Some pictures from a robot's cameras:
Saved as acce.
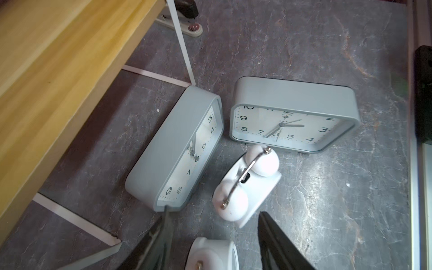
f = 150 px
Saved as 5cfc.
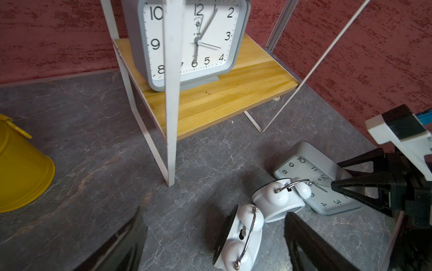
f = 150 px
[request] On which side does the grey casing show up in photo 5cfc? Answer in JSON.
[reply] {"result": "left"}
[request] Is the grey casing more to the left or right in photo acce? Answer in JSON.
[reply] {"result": "left"}
